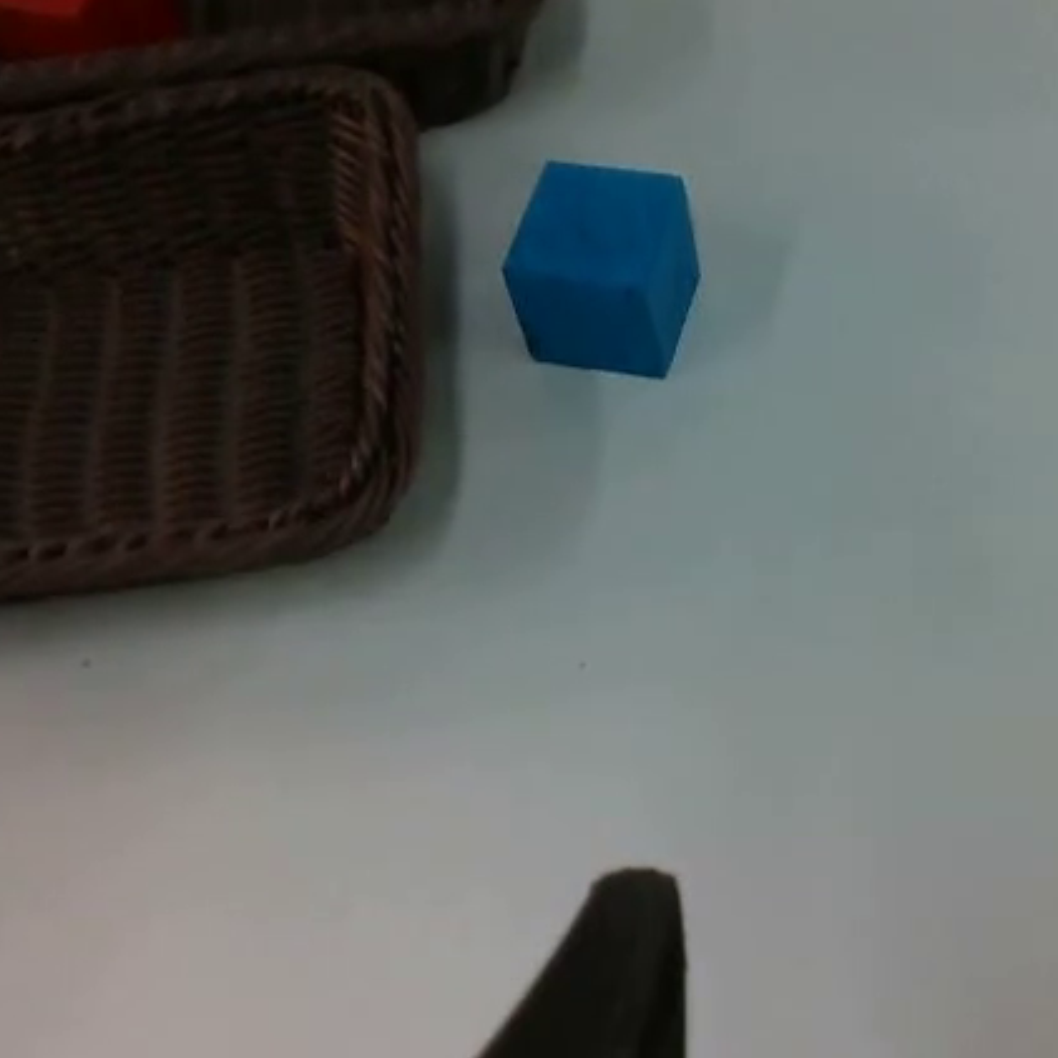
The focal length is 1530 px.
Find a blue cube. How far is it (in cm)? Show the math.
Location: (604, 275)
Opposite edges: (588, 368), (614, 169)
Apparent size = sqrt((614 - 588)^2 + (368 - 169)^2) = 201 px
True size ≈ 6.7 cm
Distance = focal length * true size / apparent size = 1530 * 6.7 / 201 = 51.0 cm
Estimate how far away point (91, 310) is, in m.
0.55
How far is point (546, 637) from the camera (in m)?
0.47
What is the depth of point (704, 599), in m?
0.48
